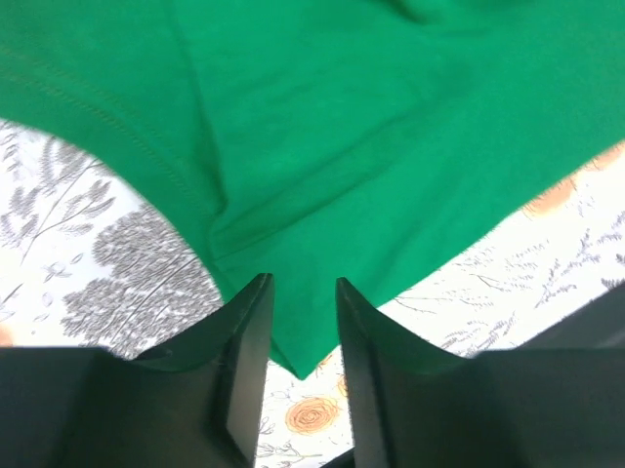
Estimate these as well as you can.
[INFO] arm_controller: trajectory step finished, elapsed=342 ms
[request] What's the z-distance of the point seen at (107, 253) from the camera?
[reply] 19.1 cm.
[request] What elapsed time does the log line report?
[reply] The log line reports an elapsed time of 342 ms.
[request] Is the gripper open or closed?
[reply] Open, with a gap between the fingers
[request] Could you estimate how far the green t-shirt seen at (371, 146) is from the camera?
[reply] 18.6 cm.
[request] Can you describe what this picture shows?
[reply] A black two-fingered gripper is above a piece of green fabric spread over a white surface with a grey and orange floral pattern.
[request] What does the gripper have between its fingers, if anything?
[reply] It doesn't appear to be gripping anything; its fingers are apart over the tip of the green fabric.
